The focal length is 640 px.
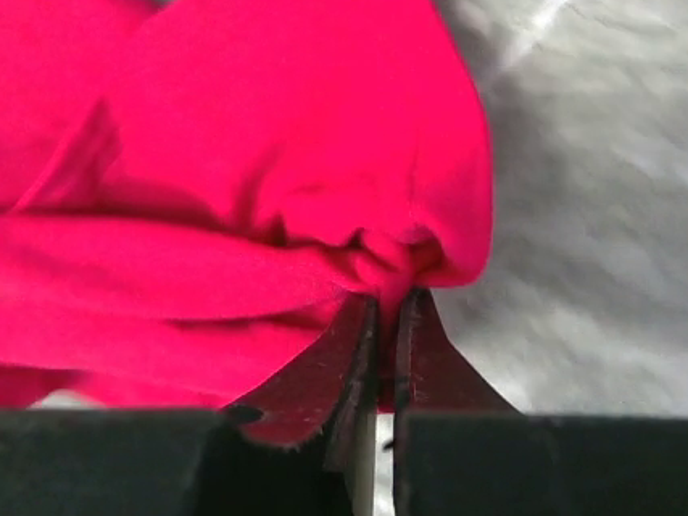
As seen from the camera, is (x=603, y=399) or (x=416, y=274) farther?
(x=603, y=399)

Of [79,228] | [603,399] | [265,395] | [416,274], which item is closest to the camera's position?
[265,395]

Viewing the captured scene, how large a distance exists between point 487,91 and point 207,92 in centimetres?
6.9

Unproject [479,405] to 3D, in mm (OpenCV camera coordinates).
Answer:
(17, 18, 79)

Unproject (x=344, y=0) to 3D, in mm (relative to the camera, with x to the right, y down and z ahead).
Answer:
(0, -55, 134)

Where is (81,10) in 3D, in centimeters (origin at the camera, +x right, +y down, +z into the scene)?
(-6.5, -6.1, 16.0)

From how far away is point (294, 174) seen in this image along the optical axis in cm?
15.9

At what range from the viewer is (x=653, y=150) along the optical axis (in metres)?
0.126

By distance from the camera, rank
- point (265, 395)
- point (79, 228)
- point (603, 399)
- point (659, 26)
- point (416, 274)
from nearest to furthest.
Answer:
point (265, 395) < point (659, 26) < point (416, 274) < point (603, 399) < point (79, 228)

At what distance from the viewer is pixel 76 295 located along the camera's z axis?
197 millimetres

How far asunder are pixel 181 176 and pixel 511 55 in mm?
92

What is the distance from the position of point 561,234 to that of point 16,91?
0.496 ft

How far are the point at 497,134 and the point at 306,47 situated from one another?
47 millimetres

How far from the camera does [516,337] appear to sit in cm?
17.0

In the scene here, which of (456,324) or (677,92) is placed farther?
(456,324)

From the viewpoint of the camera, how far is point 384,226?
0.145 metres

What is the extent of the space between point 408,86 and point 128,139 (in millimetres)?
82

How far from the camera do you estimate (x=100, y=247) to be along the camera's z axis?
0.188 metres

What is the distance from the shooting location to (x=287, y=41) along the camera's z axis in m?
0.143

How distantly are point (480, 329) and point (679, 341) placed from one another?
51mm

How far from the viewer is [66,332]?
0.698 feet

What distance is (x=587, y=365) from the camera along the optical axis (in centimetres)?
16.5

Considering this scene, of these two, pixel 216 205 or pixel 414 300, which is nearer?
pixel 414 300
